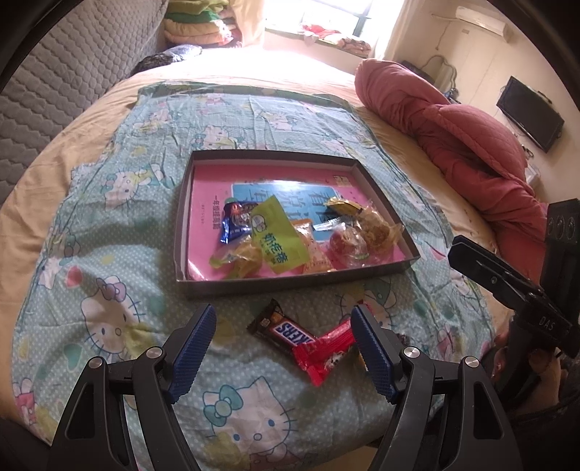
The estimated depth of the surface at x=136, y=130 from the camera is 345 millimetres.
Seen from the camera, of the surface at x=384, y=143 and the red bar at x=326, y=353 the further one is the surface at x=384, y=143.
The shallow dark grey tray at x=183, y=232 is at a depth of 235 millimetres.
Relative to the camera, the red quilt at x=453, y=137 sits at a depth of 538 millimetres.
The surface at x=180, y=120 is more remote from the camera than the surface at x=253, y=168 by 53 millimetres.
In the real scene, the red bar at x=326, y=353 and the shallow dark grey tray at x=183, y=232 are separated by 195 millimetres, point to point.
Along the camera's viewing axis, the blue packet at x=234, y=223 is 243 millimetres out.
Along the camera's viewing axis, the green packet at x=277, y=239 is 227 millimetres out.
